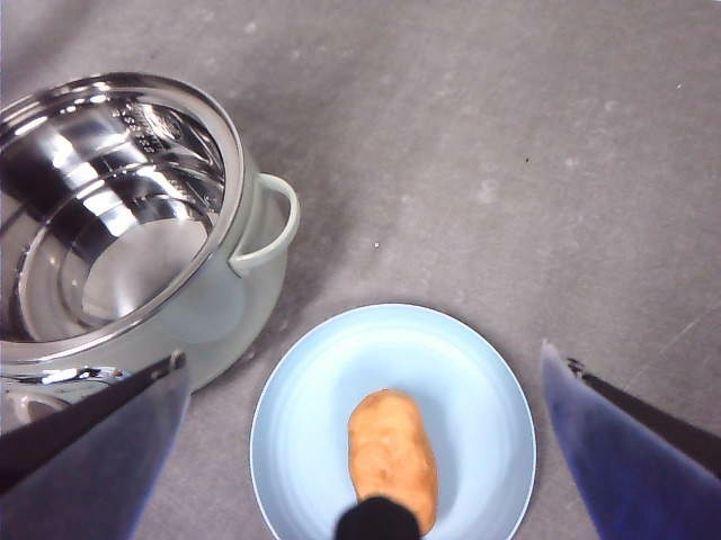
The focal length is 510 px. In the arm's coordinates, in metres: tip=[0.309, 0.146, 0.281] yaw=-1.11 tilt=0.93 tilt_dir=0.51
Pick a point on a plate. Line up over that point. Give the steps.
Plate: at (473, 384)
Where the gripper would land: (389, 494)
Error right in the picture ~ 0.065 m
Error up in the picture ~ 0.083 m
Picture right, in the arm's axes = (cos(yaw), sin(yaw)) = (cos(-1.11), sin(-1.11)) = (0.445, -0.896)
Picture up, in the arm's axes = (-sin(yaw), cos(yaw)) = (0.896, 0.445)
Move = error right * picture right + error up * picture up = 0.065 * (0.445, -0.896) + 0.083 * (0.896, 0.445) = (0.103, -0.021) m
New position = tip + move = (0.309, 0.146) + (0.103, -0.021) = (0.412, 0.125) m
Distance to move = sqrt(0.103**2 + (-0.021)**2) = 0.105 m
Lined up before the move (within 0.02 m)? 0.105 >= 0.02, so no
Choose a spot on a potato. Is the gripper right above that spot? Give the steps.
Potato: at (391, 456)
Where the gripper would land: (389, 494)
Error right in the picture ~ 0.001 m
Error up in the picture ~ 0.023 m
Picture right, in the arm's axes = (cos(yaw), sin(yaw)) = (cos(-1.11), sin(-1.11)) = (0.445, -0.896)
Picture up, in the arm's axes = (-sin(yaw), cos(yaw)) = (0.896, 0.445)
Move = error right * picture right + error up * picture up = 0.001 * (0.445, -0.896) + 0.023 * (0.896, 0.445) = (0.021, 0.009) m
New position = tip + move = (0.309, 0.146) + (0.021, 0.009) = (0.330, 0.155) m
Distance to move = sqrt(0.021**2 + 0.009**2) = 0.023 m
Lined up (within 0.02 m)? 0.023 >= 0.02, so no
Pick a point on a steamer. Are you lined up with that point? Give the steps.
Steamer: at (114, 215)
Where the gripper would land: (389, 494)
Error right in the picture ~ -0.245 m
Error up in the picture ~ 0.235 m
Picture right, in the arm's axes = (cos(yaw), sin(yaw)) = (cos(-1.11), sin(-1.11)) = (0.445, -0.896)
Picture up, in the arm's axes = (-sin(yaw), cos(yaw)) = (0.896, 0.445)
Move = error right * picture right + error up * picture up = -0.245 * (0.445, -0.896) + 0.235 * (0.896, 0.445) = (0.102, 0.324) m
New position = tip + move = (0.309, 0.146) + (0.102, 0.324) = (0.411, 0.470) m
Distance to move = sqrt(0.102**2 + 0.324**2) = 0.340 m
Lined up (within 0.02 m)? 0.340 >= 0.02, so no
